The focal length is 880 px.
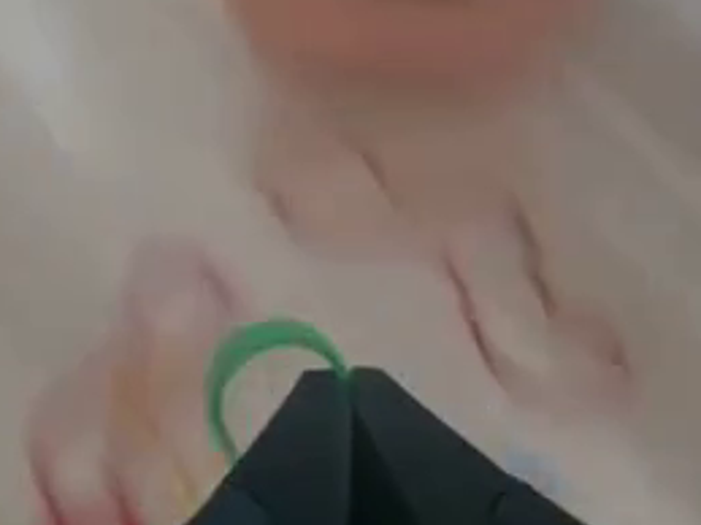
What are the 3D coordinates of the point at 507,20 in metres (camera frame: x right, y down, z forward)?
(0.053, -0.083, 0.313)

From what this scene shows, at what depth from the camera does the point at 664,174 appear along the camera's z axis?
333 millimetres

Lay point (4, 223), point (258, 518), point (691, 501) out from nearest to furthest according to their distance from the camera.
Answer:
point (258, 518)
point (691, 501)
point (4, 223)

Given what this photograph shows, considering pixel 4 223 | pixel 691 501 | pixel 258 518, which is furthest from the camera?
pixel 4 223

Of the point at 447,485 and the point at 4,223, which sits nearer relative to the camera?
the point at 447,485

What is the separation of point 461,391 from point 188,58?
174 millimetres

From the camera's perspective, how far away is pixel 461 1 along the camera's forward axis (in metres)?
0.303

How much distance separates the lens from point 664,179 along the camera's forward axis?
0.332 metres

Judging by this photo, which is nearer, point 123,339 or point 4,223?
point 123,339

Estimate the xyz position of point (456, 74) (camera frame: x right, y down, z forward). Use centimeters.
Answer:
(3.9, -7.1, 34.3)

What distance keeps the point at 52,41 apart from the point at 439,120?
0.533 ft

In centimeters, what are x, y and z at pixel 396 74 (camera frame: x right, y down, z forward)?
(1.6, -7.2, 34.4)

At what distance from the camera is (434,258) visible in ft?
1.019

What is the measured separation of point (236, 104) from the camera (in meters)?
0.343

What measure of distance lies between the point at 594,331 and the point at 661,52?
13.1cm

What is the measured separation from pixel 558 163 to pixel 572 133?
0.59 inches

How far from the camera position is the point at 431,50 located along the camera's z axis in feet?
1.078

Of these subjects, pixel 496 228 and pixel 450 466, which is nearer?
pixel 450 466

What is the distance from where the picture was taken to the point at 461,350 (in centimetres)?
29.3

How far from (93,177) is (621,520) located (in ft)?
0.699

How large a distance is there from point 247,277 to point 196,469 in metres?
0.070

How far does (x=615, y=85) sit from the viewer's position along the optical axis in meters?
0.355

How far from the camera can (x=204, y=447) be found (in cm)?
27.1
